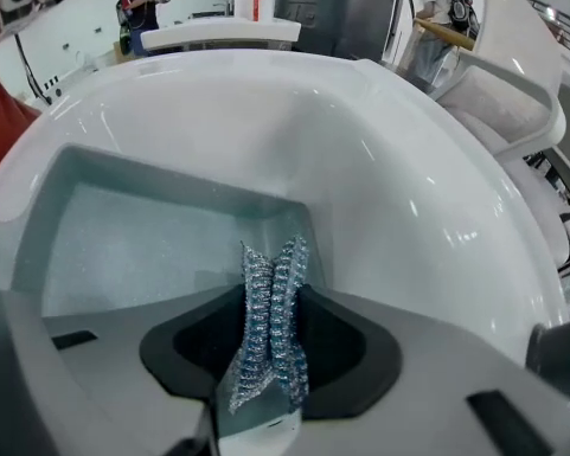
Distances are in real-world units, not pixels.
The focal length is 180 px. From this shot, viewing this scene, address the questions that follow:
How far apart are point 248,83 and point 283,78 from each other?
0.035 metres

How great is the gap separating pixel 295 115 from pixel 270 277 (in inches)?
5.46

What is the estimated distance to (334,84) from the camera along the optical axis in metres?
0.139

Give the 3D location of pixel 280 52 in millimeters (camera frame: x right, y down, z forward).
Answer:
(-4, -221, 164)

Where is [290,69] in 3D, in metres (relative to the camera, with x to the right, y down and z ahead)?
(0.008, -0.165, 0.145)

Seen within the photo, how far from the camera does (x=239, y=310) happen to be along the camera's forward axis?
0.090 meters

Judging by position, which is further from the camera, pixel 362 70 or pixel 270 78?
pixel 362 70

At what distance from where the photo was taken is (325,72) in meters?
0.150

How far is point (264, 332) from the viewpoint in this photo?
0.297 ft

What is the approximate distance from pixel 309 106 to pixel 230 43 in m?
0.535

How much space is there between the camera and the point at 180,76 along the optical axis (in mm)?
120

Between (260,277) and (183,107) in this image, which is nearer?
(260,277)

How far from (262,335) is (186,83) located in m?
0.208

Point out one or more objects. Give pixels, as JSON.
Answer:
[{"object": "silvery blue mesh scrubber", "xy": [276, 320]}, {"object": "pan floor", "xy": [135, 244]}]

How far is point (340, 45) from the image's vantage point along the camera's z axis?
1.767ft

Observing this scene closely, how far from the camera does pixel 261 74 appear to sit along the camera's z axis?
0.440 ft

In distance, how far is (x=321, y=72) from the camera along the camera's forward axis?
14.9 cm

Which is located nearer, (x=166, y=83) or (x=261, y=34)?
(x=166, y=83)
